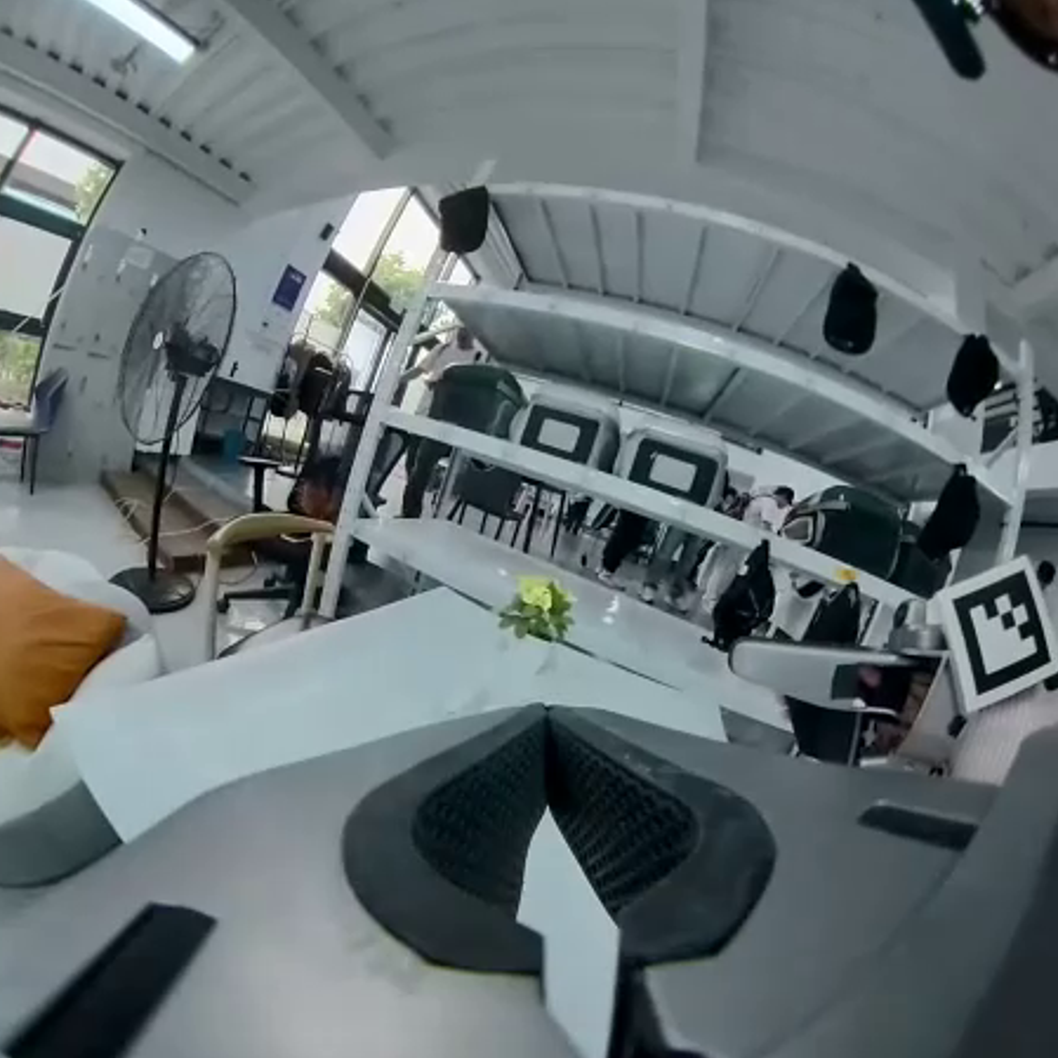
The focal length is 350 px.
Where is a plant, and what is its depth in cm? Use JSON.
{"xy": [536, 609], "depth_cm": 54.1}
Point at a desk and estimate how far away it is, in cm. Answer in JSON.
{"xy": [295, 684], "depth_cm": 33.6}
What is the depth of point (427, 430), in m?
0.955
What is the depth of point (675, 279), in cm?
110.9
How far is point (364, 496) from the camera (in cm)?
108.9
